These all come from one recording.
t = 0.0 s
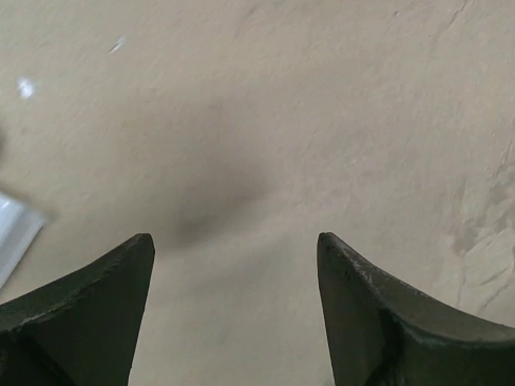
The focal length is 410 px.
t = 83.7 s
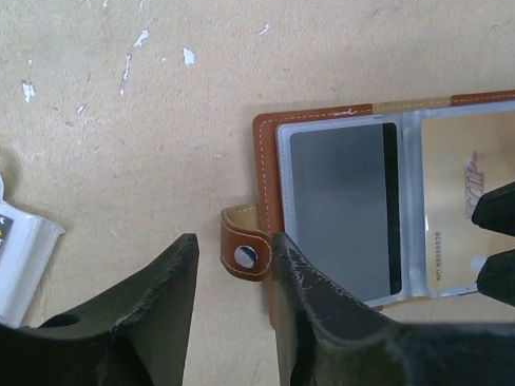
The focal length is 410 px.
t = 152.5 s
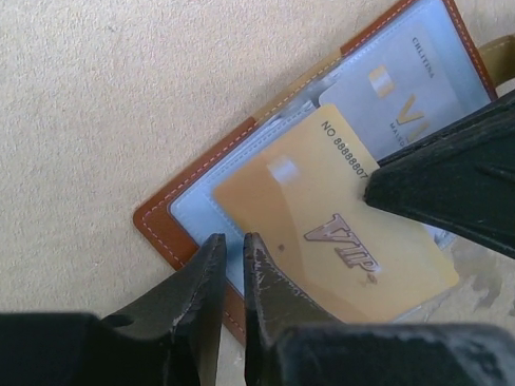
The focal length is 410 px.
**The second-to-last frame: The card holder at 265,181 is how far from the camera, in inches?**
Roughly 8 inches.

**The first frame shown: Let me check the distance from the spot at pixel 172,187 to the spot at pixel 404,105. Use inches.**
roughly 4 inches

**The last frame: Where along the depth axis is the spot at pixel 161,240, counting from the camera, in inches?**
The depth is 6 inches.

